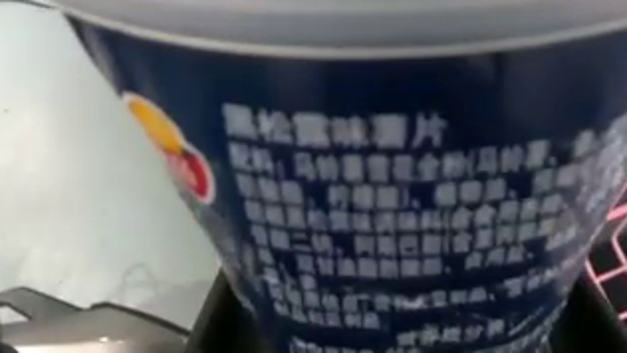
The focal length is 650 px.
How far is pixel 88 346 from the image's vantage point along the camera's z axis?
2.463 feet

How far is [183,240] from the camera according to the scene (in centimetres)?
108.9

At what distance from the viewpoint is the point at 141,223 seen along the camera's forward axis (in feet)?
3.665

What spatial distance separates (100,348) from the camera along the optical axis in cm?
74.9

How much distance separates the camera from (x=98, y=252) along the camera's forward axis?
3.623 feet
